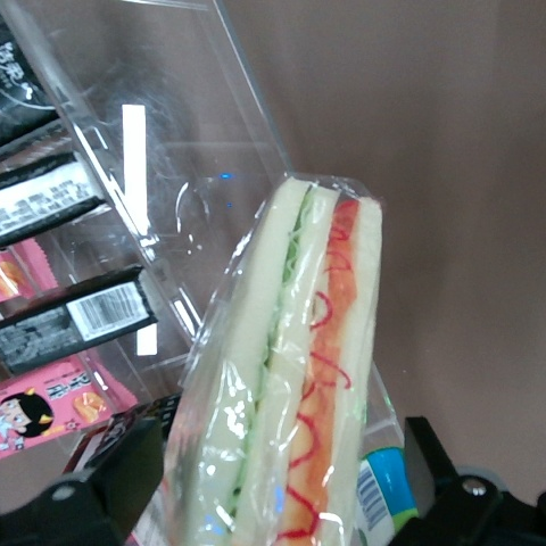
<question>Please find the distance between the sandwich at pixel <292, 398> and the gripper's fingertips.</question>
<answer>0.9 in</answer>
